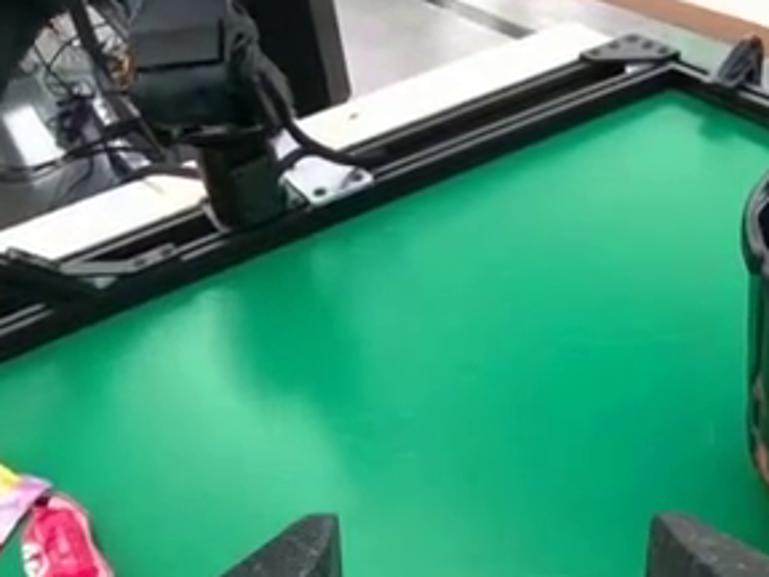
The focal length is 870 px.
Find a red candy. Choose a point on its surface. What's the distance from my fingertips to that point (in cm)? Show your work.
Where the fingertips would meet: pixel (500, 555), depth ≈ 10.9 cm
Red candy: pixel (65, 564), depth ≈ 41.1 cm
Ahead = object depth - fingertip depth = 41.1 - 10.9 = 30.2 cm
Right of the fingertips ≈ -17.7 cm
Down from the fingertips ≈ 5.6 cm
Straight-line distance = √(ahead² + right² + down²) = √(30.2² + (-17.7)² + 5.6²) = 35.4 cm
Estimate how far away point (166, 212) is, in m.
0.676
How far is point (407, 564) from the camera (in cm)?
40.1
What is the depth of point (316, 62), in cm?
250.4
